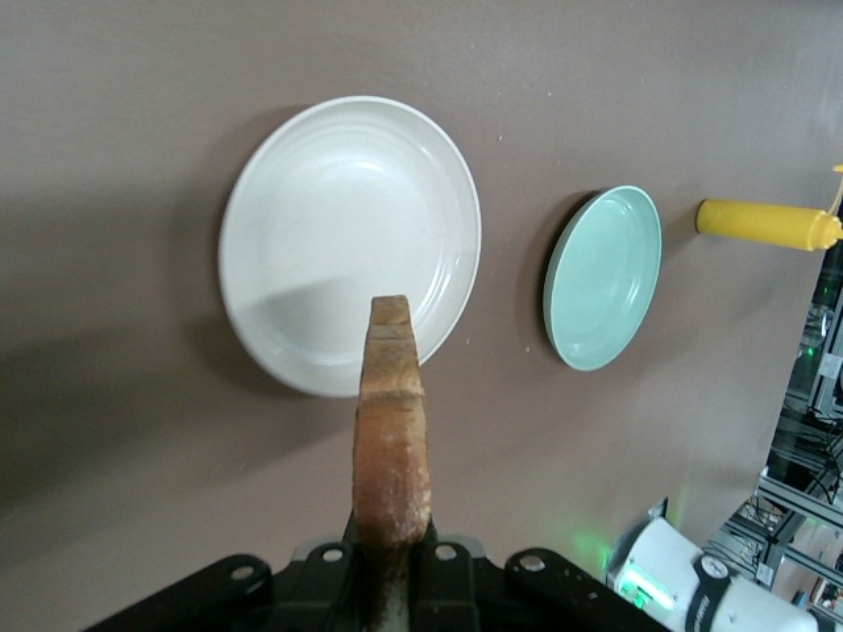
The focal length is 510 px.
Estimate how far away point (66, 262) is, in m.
0.259
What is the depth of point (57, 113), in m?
0.241
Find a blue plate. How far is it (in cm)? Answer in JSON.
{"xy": [601, 279], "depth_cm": 57.5}
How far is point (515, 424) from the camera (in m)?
0.557
